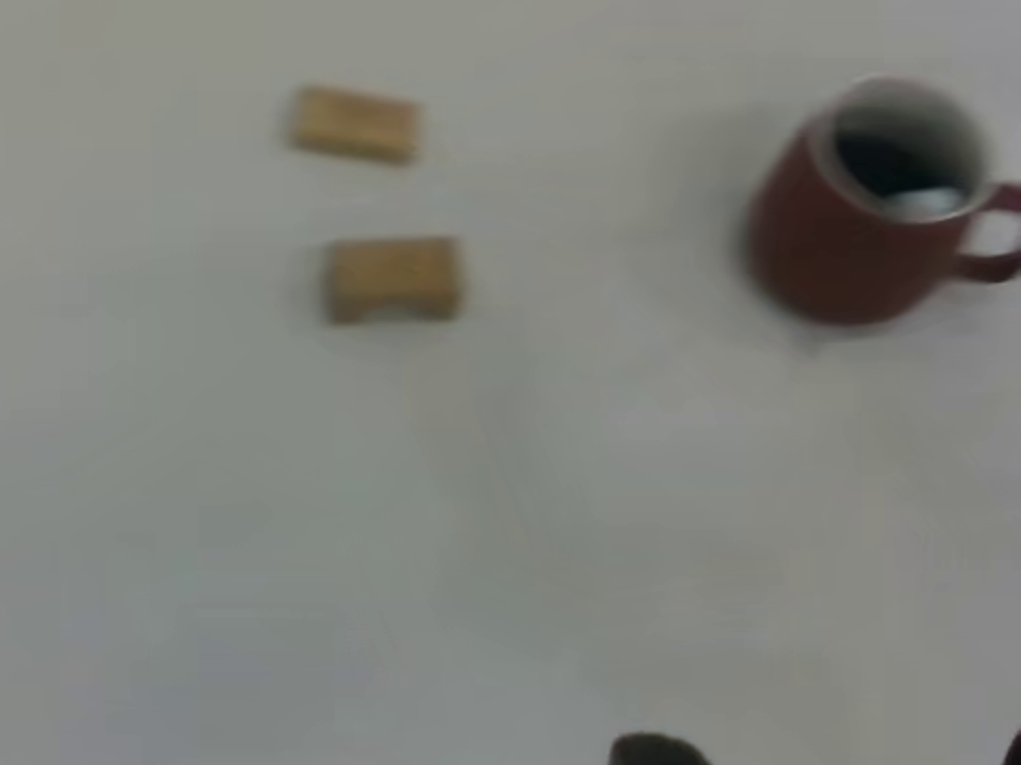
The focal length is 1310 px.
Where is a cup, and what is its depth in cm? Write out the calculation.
Pixel: (859, 213)
Edge pixels: (839, 99), (911, 307)
Span in pixels = √((911 − 839)² + (307 − 99)²) = 220 px
True span ≈ 9.8 cm
Depth = focal length × true span ÷ span in pixels = 1310 × 9.8 ÷ 220 = 58.4 cm
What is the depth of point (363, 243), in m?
0.589
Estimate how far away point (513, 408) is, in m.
0.596
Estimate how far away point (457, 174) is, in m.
0.639
